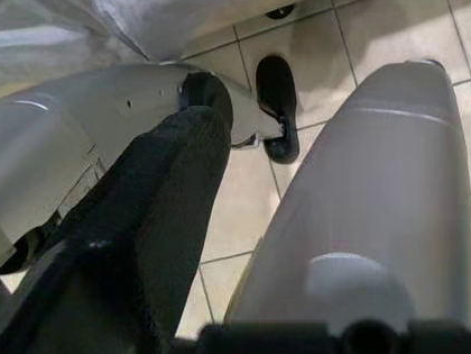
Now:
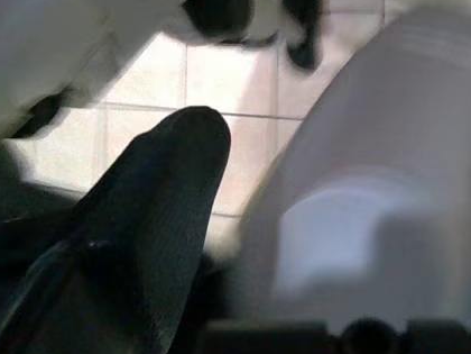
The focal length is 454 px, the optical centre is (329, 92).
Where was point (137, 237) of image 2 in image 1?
on the gripper
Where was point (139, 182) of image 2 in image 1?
on the gripper
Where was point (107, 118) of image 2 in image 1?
hidden
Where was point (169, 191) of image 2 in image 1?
on the gripper
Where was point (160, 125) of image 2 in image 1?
on the gripper
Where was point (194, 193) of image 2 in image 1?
on the gripper
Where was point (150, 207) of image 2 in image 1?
on the gripper
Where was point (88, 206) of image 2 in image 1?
on the gripper
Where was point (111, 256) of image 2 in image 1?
on the gripper
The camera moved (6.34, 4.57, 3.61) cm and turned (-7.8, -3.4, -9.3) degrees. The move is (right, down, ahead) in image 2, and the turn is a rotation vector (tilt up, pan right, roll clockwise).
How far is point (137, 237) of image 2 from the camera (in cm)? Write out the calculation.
Match in image 1: it moves with the camera, so can't triangulate
Depth by eye ~ 6.3 cm
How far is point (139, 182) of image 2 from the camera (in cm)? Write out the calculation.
Match in image 1: it moves with the camera, so can't triangulate
Depth by eye ~ 7.1 cm
